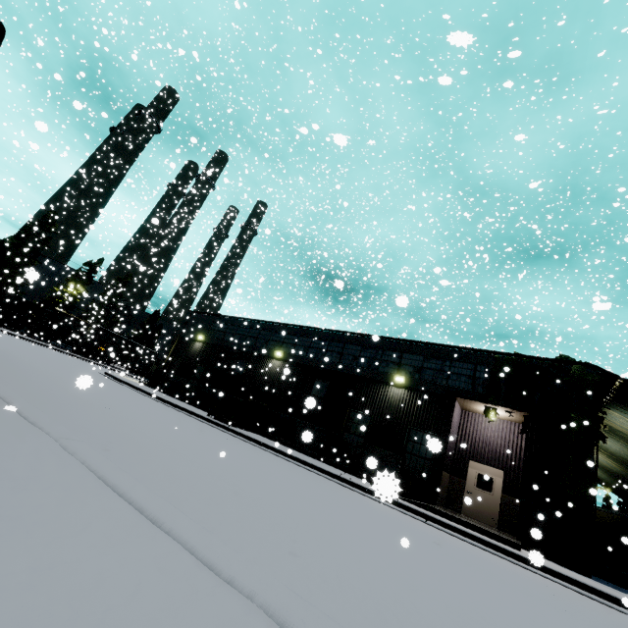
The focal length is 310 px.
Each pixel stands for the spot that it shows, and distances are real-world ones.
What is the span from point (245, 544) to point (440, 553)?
18.0 feet

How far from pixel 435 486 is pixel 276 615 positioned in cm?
1519

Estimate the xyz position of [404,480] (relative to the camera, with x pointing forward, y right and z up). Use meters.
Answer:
(15.06, 4.35, -7.98)

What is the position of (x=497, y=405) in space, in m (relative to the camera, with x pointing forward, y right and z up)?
(14.27, 8.36, -4.17)

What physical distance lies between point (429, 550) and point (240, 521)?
16.0ft

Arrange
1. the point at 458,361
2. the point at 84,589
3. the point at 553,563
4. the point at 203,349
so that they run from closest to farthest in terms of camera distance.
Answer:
1. the point at 84,589
2. the point at 553,563
3. the point at 458,361
4. the point at 203,349

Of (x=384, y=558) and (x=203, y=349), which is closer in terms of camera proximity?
(x=384, y=558)

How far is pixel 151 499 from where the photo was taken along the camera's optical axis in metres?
2.62

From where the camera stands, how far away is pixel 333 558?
3.88m

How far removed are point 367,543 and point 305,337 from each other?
57.4 feet

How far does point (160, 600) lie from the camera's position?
1.54 metres

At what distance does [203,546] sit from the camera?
2.18 metres

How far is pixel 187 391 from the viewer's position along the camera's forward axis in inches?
1019

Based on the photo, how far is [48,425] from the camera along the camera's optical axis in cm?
370

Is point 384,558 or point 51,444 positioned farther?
point 384,558

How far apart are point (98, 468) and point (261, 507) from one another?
279 cm

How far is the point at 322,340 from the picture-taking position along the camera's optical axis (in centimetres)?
2167

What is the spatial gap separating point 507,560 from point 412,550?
19.8 feet

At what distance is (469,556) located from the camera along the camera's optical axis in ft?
25.3

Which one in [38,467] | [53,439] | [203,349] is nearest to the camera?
[38,467]

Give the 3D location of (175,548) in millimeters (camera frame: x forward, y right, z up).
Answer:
(2080, -920, -1550)

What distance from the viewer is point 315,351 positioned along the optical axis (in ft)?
70.6

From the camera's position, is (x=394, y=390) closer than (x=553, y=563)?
No
